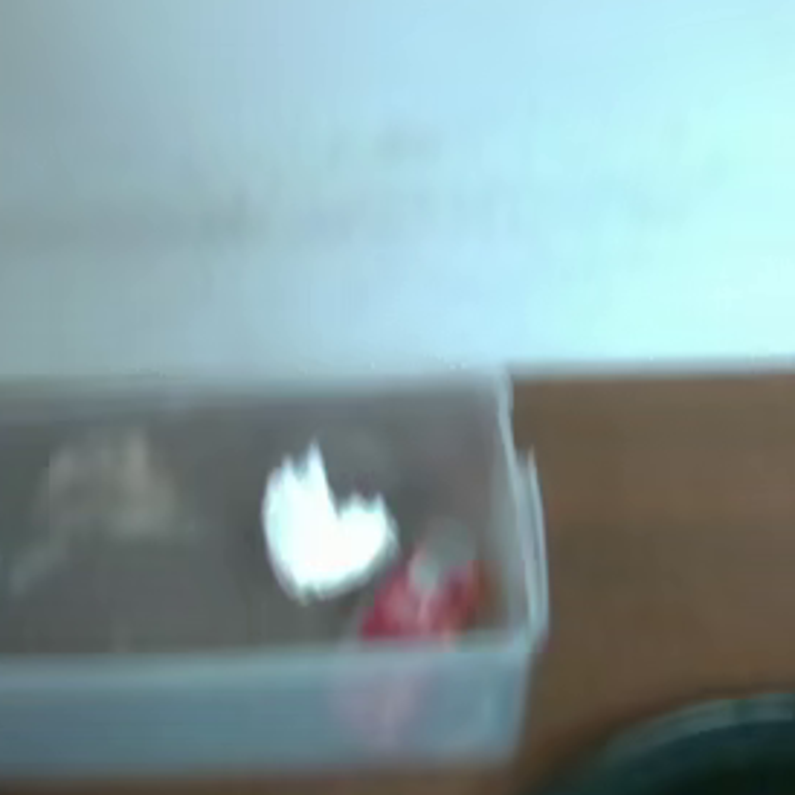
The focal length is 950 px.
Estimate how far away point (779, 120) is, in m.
0.546
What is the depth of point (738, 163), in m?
0.564
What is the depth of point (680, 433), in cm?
60.5
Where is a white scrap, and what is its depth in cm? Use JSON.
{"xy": [332, 538], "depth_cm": 51.3}
